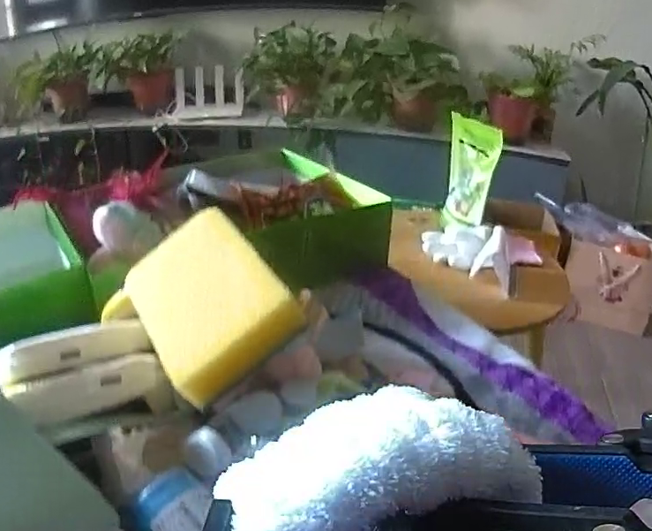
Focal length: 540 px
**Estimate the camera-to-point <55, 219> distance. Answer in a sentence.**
Point <55, 219> sits 46.3 cm from the camera.

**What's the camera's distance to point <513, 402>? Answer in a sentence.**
Point <513, 402> sits 35.7 cm from the camera.

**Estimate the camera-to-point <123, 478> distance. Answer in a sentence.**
Seen from the camera, point <123, 478> lies at a depth of 21.8 cm.

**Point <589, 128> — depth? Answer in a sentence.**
The camera is separated from point <589, 128> by 161.1 cm.

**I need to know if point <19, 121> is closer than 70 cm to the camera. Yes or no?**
No.

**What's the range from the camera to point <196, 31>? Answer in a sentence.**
The depth of point <196, 31> is 171.7 cm.

